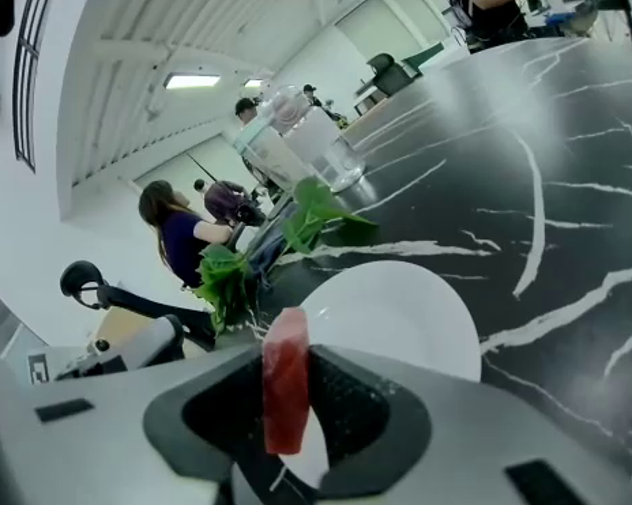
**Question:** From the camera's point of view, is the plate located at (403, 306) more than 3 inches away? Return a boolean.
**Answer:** True

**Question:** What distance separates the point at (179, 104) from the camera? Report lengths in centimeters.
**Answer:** 239.6 centimeters.

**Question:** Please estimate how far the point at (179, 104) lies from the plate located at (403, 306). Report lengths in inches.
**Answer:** 157.2 inches.

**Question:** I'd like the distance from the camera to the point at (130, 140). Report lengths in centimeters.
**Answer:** 205.0 centimeters.

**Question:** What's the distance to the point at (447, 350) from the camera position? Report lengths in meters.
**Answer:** 0.098 meters.

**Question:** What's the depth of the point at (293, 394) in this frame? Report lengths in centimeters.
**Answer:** 8.9 centimeters.

